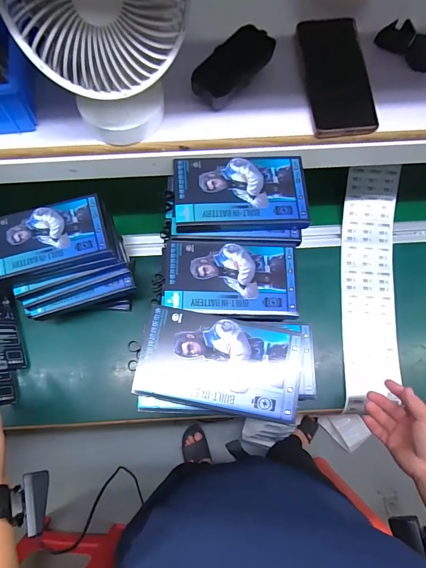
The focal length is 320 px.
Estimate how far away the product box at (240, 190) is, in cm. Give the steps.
Edge pixels: (173, 198), (307, 192)
True span: about 16.7 cm
Apparent span = sqrt((307 - 173)^2 + (198 - 192)^2) = 134 px
Distance from the camera = focal length * true span / apparent span = 320 * 16.7 / 134 = 39.9 cm
